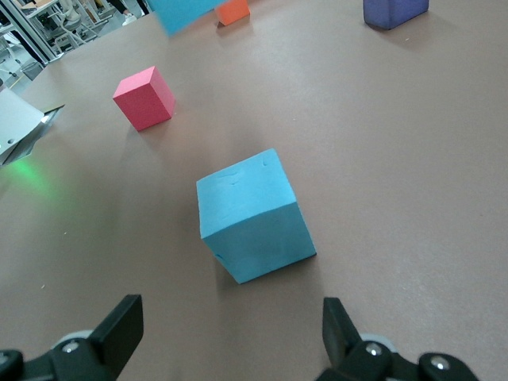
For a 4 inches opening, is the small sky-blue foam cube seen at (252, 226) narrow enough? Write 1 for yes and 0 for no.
1
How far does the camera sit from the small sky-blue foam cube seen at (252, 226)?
7.5 inches
